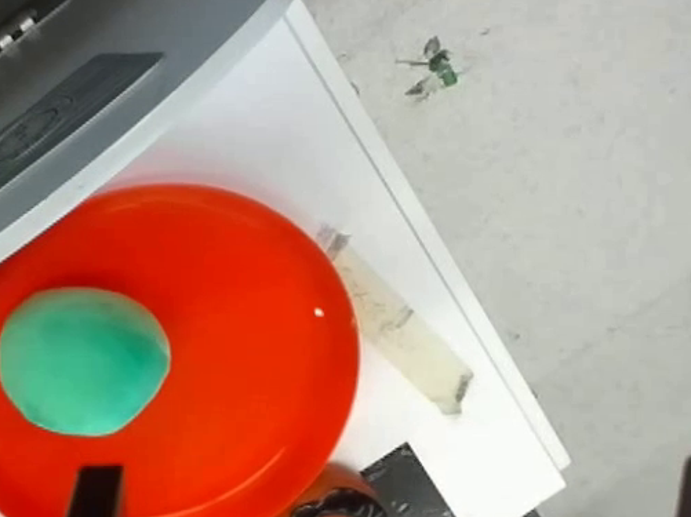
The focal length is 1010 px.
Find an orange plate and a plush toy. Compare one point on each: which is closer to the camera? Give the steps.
Orange plate: pixel (261, 353), depth ≈ 46.4 cm
Plush toy: pixel (82, 363), depth ≈ 39.0 cm
Depths: 39.0 < 46.4
Closer: plush toy
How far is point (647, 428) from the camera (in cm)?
159.6
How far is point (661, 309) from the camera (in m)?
1.504
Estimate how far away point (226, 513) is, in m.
0.490
